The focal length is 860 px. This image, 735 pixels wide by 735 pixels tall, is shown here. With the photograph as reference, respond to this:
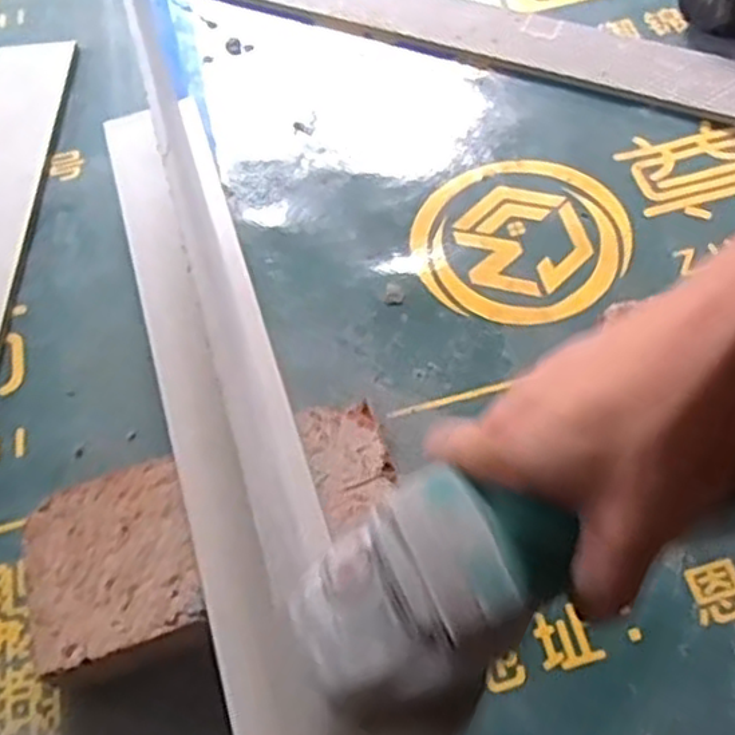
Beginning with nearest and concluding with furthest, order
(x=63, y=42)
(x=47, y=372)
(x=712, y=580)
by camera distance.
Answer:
(x=712, y=580)
(x=47, y=372)
(x=63, y=42)

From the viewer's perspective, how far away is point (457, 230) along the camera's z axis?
0.663m

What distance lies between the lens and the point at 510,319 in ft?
2.020

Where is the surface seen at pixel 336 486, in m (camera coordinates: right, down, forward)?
(-0.017, 0.070, 0.520)

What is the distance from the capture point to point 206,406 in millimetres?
548

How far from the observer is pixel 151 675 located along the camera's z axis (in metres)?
0.516

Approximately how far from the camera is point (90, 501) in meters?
0.536

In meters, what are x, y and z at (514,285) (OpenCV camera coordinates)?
(0.112, -0.063, 0.633)

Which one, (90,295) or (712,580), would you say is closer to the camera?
(712,580)

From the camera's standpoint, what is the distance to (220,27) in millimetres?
819

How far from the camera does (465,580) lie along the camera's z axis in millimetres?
307

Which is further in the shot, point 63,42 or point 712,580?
point 63,42

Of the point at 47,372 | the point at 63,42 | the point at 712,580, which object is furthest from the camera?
the point at 63,42

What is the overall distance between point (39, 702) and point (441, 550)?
1.071 feet

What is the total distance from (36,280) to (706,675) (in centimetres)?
54.9

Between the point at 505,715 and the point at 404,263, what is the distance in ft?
1.058

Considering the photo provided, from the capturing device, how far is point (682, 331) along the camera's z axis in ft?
0.917

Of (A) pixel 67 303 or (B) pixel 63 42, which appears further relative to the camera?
(B) pixel 63 42

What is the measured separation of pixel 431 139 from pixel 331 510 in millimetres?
364

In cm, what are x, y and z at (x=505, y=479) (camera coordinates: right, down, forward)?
(5.2, 4.1, 31.8)

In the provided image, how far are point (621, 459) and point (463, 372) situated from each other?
317mm

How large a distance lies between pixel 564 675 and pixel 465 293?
27.2cm

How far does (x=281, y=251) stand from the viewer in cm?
67.2
